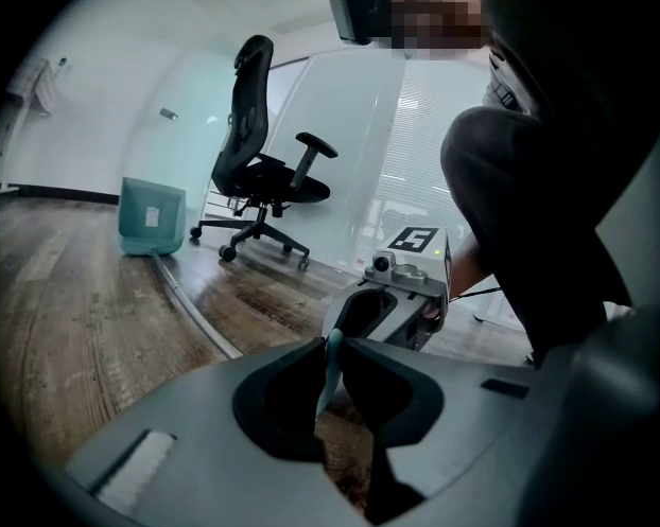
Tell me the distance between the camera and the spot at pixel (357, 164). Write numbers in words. One hundred six centimetres
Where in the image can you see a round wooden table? No round wooden table visible
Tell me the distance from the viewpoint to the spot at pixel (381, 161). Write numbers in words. One hundred centimetres
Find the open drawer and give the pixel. No open drawer in view
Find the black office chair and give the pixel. (259, 176)
